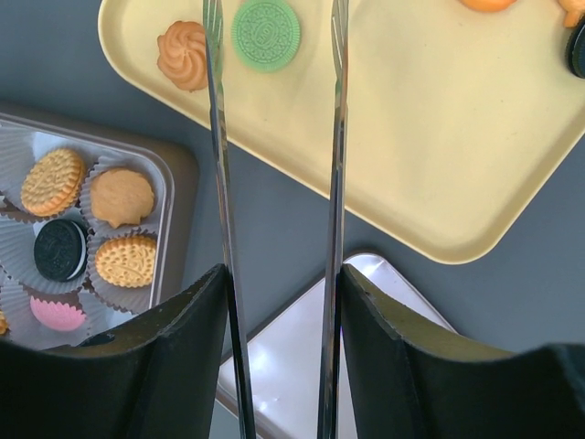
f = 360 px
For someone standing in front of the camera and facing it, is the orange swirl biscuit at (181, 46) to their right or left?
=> right
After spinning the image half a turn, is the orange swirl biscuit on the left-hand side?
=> no
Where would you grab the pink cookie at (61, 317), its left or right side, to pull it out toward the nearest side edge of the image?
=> left
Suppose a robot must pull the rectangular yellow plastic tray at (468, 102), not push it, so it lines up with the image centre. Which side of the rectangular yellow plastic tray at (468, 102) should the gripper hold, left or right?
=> left
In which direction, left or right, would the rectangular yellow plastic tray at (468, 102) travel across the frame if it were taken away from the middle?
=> right
